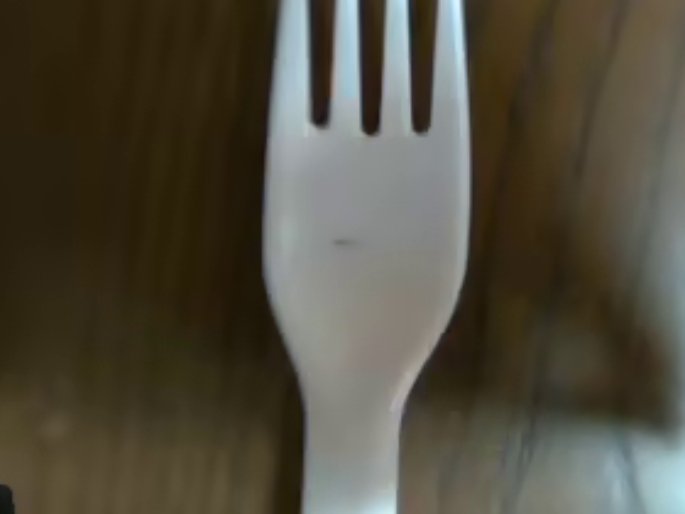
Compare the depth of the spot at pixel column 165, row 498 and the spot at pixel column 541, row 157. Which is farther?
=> the spot at pixel column 165, row 498
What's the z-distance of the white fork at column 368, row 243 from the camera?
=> 10.2 centimetres or so.
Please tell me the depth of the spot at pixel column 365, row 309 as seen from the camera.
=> Maybe 10.4 centimetres.
